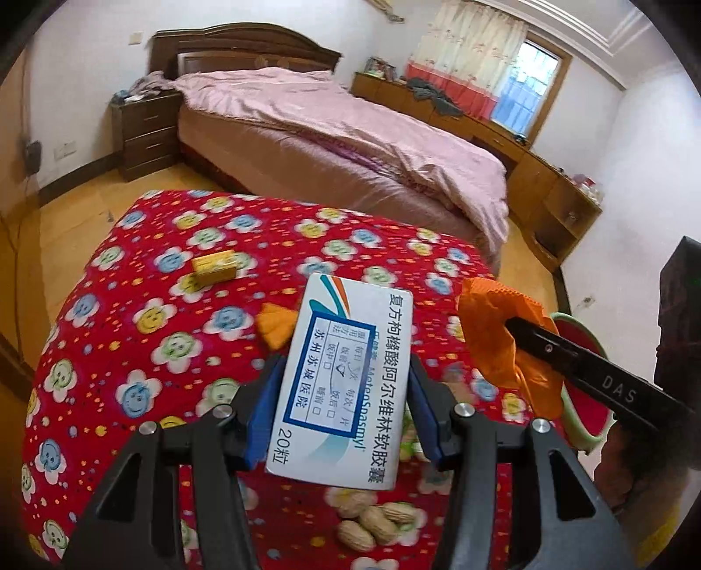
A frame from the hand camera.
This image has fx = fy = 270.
Which lies at the greater depth: pixel (408, 491) or pixel (169, 184)?
(A) pixel (408, 491)
(B) pixel (169, 184)
(B)
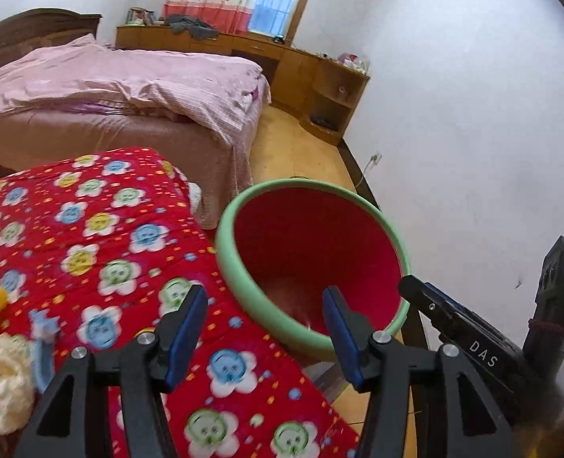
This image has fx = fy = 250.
Which lies at the greater depth: pixel (209, 32) or pixel (243, 280)?
(A) pixel (243, 280)
(B) pixel (209, 32)
(B)
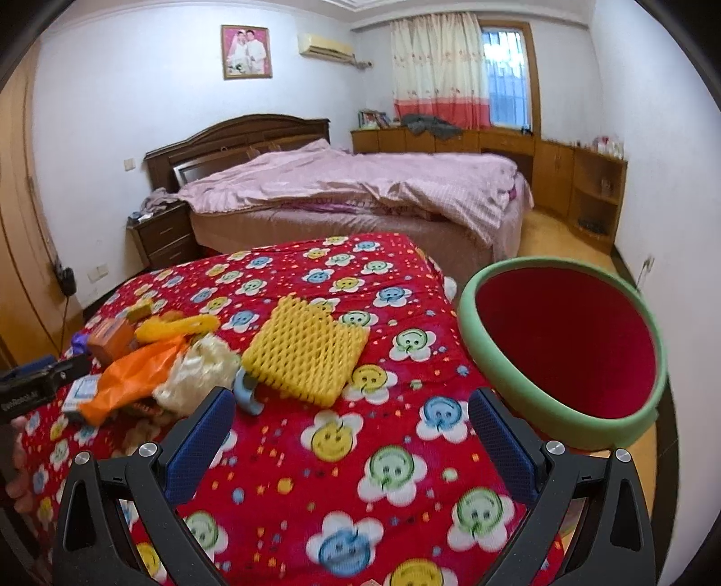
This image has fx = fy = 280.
Which lies at the greater depth: pixel (467, 279) or pixel (227, 153)?
(A) pixel (227, 153)
(B) pixel (467, 279)
(A)
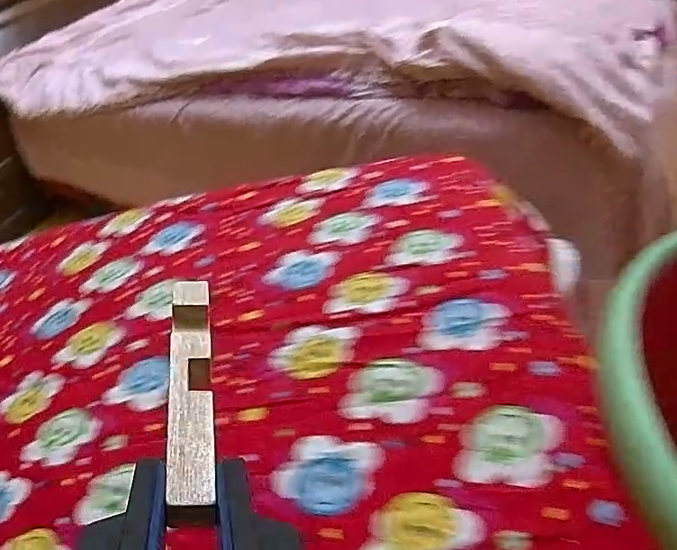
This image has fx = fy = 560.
Which lies at the greater depth: pixel (136, 221) or pixel (447, 532)?
(A) pixel (136, 221)
(B) pixel (447, 532)
(A)
